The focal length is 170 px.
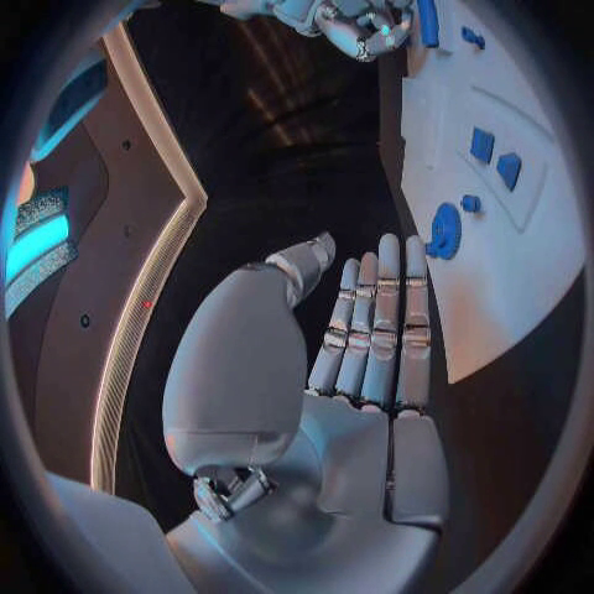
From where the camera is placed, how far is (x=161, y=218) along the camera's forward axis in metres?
1.228

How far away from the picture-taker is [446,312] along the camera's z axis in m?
0.174

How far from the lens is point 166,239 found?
1250 millimetres

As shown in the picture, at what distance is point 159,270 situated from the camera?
117.1 centimetres

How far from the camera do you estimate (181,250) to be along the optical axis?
53.84 inches

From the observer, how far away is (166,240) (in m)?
1.249

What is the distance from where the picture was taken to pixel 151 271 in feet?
3.659

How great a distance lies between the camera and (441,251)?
16.5cm
